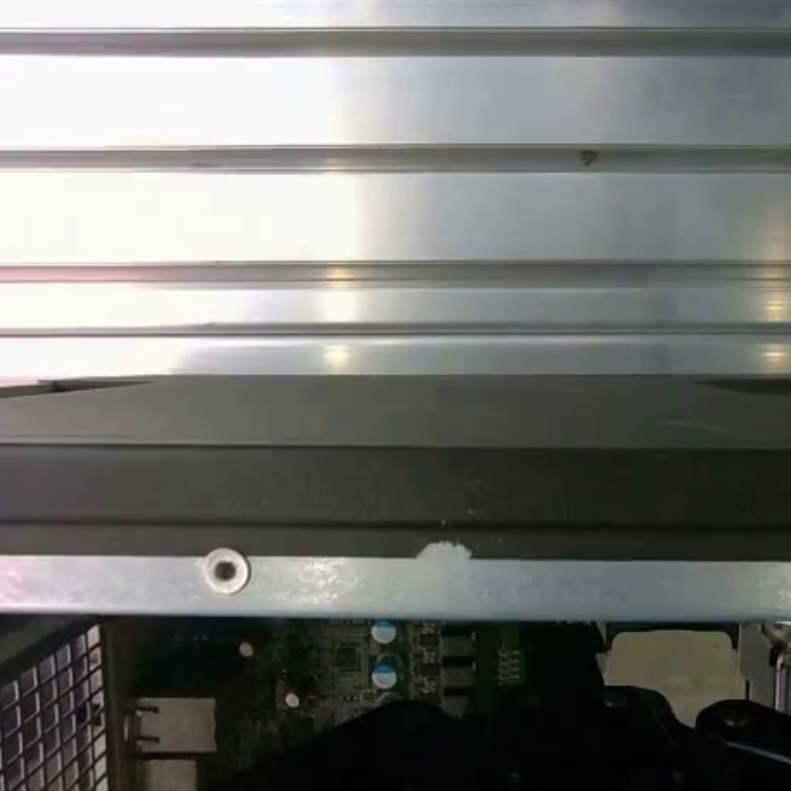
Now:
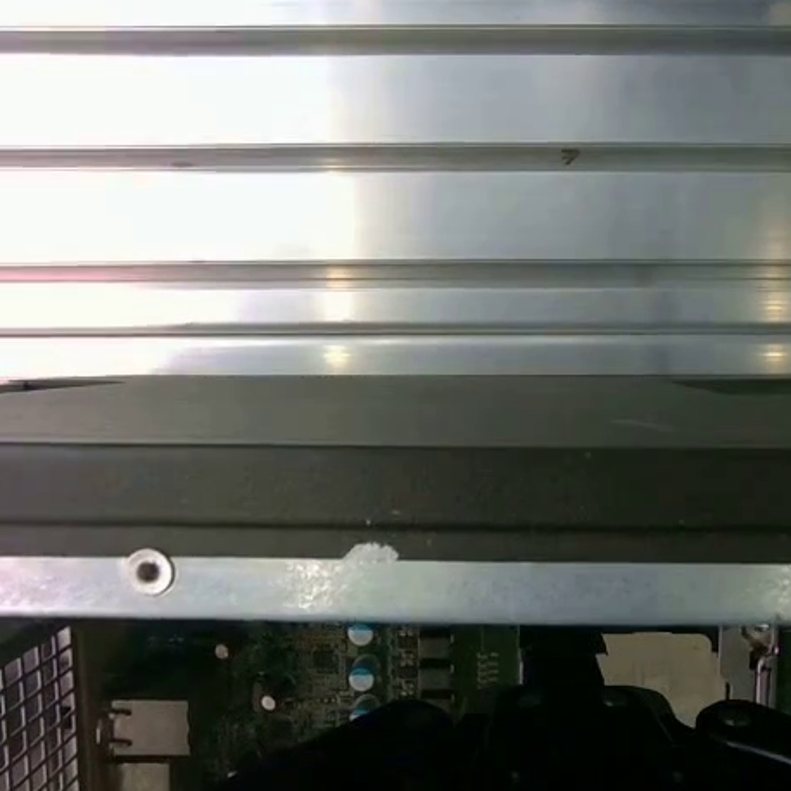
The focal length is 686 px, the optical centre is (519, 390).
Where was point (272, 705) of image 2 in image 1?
[295, 703]
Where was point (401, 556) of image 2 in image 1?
[474, 555]
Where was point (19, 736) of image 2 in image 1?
[53, 733]
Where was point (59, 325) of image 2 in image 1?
[81, 325]
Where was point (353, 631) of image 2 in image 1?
[376, 629]
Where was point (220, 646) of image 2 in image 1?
[244, 644]
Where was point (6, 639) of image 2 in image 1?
[43, 637]
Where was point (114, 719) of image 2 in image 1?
[142, 716]
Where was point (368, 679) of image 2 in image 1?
[391, 677]
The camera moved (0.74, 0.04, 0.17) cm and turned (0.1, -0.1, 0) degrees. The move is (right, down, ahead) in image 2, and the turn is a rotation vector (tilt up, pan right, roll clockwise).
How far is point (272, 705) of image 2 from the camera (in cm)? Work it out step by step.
In image 1: (295, 703)
Lens distortion: small
With the camera's turn undone = (295, 703) rotated by (-0.1, 0.1, 0) degrees = (296, 704)
Parallax in x = 296 - 272 = 24 px
Pixels from centre = 296 - 519 = -223 px
Depth = (focal length × move right - pixels from centre × move ahead) / parallax = (686 × 0.74 - (-223) × 0.17) / 24 = (507.64 - (-37.91)) / 24 = 545.55 / 24 = 22.7 cm
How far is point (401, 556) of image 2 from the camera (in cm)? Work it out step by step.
In image 1: (474, 555)
Lens distortion: small
With the camera's turn undone = (474, 555) rotated by (-0.1, 0.1, 0) degrees = (475, 556)
Parallax in x = 475 - 401 = 74 px
Pixels from centre = 475 - 519 = -44 px
Depth = (focal length × move right - pixels from centre × move ahead) / parallax = (686 × 0.74 - (-44) × 0.17) / 74 = (507.64 - (-7.48)) / 74 = 515.12 / 74 = 7.0 cm
